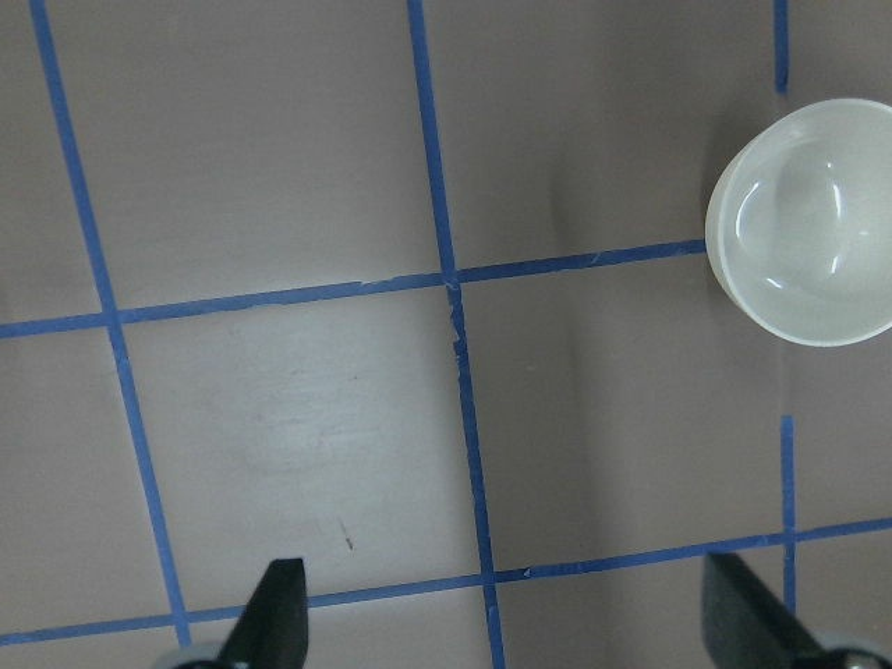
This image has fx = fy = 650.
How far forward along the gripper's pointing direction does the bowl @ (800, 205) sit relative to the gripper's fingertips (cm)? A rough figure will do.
roughly 32 cm

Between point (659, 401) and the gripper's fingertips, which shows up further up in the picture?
point (659, 401)

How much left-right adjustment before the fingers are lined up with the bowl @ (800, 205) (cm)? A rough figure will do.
24 cm to the right

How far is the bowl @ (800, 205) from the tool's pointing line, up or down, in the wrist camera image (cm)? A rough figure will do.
12 cm up

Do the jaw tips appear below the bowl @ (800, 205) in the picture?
yes

